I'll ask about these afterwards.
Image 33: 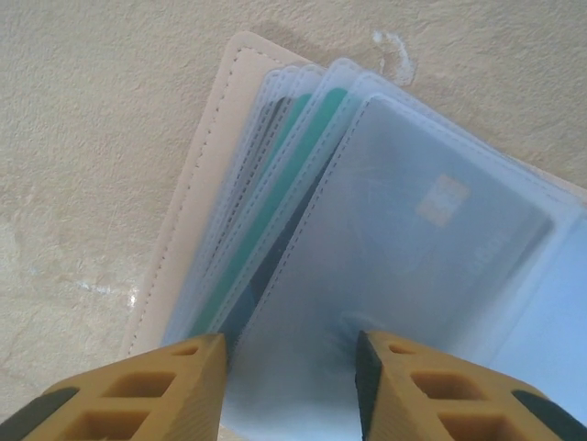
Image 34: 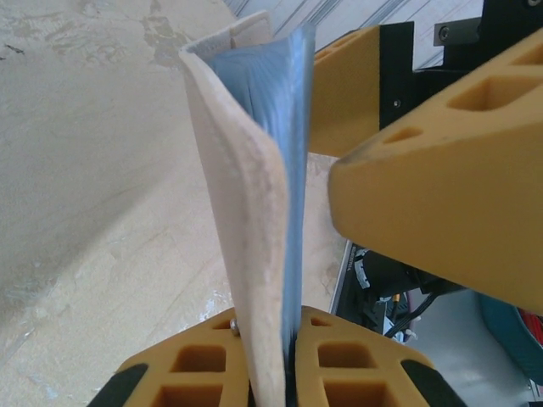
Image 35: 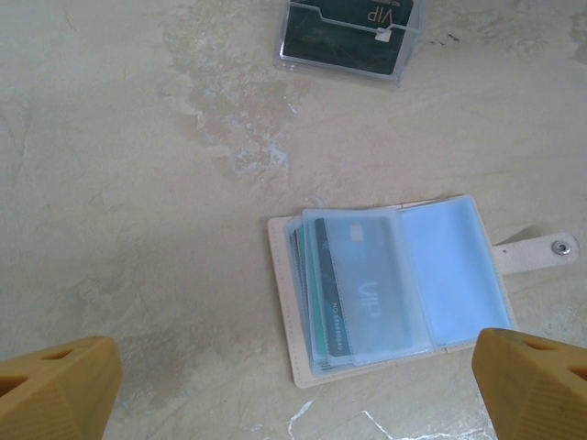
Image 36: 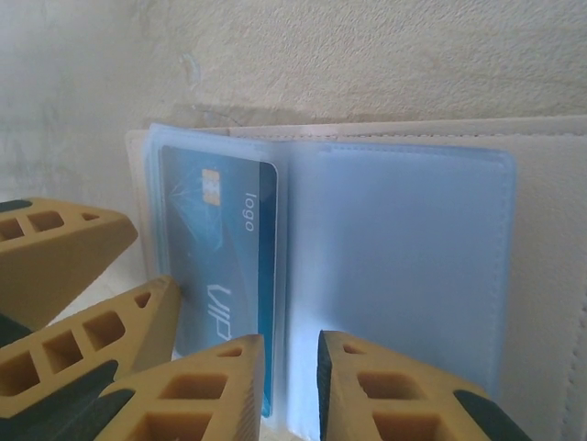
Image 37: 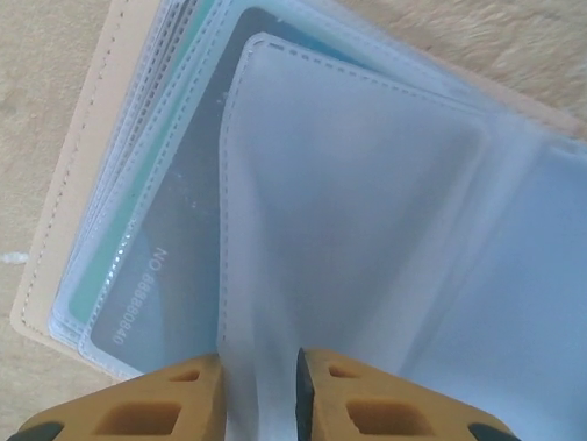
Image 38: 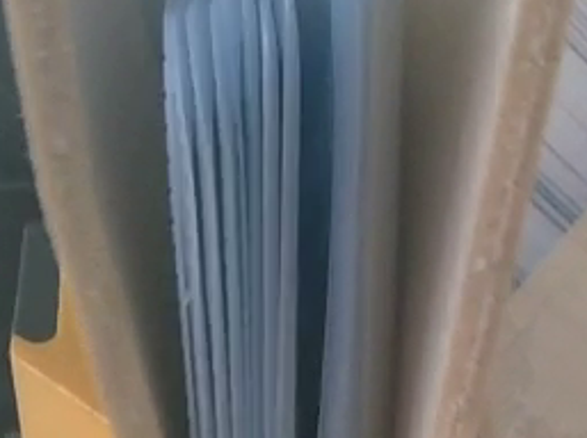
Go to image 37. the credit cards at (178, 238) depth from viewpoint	10.8 cm
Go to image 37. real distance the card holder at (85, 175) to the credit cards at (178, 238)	3.0 cm
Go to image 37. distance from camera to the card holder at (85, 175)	11.3 cm
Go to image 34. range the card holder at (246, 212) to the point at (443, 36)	13.4 cm
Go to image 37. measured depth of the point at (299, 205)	10.9 cm
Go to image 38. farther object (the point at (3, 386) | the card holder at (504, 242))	the point at (3, 386)
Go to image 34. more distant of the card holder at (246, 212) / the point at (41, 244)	the point at (41, 244)
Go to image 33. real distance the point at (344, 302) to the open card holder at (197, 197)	4.9 cm
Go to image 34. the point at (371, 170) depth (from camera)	5.6 cm
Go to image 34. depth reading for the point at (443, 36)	13.7 cm
